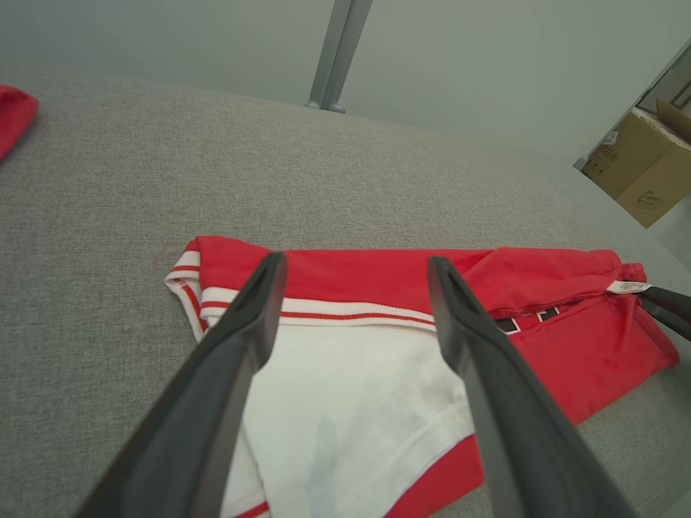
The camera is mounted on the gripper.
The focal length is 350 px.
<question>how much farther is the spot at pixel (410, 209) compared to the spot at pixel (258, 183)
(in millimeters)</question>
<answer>44mm</answer>
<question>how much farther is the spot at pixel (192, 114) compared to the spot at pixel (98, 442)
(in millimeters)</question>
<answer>162mm</answer>
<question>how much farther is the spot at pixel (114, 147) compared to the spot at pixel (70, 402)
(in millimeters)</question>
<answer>96mm</answer>
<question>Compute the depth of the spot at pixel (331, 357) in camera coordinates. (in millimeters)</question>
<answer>193mm</answer>
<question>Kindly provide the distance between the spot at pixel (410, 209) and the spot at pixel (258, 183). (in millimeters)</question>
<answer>131mm</answer>
